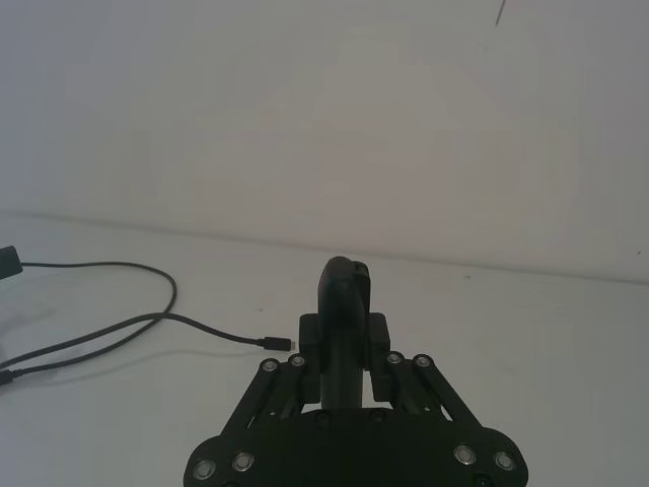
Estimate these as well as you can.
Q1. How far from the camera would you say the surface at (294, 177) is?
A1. 22.9 inches

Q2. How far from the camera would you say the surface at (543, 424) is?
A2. 13.1 inches

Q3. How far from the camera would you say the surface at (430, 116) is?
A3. 19.4 inches

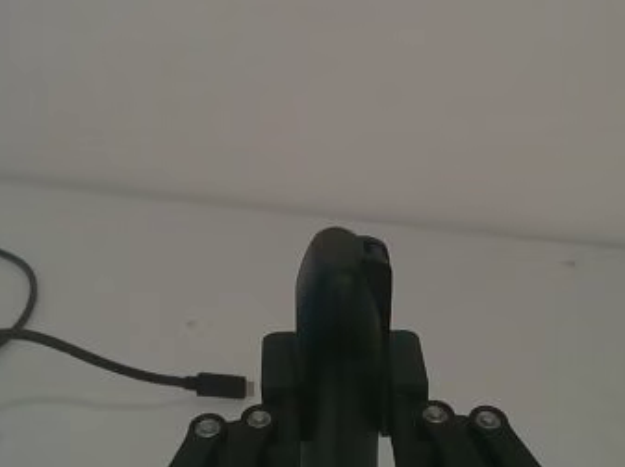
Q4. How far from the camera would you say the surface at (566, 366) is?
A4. 17.5 inches

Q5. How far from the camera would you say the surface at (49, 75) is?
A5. 24.5 inches

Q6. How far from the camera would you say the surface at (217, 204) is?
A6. 25.0 inches

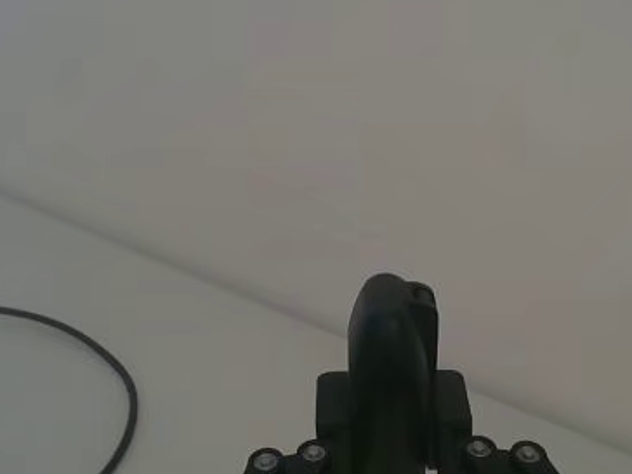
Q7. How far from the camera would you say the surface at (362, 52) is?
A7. 16.8 inches

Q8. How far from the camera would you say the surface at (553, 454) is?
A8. 16.4 inches

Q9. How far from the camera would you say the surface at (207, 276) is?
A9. 22.8 inches

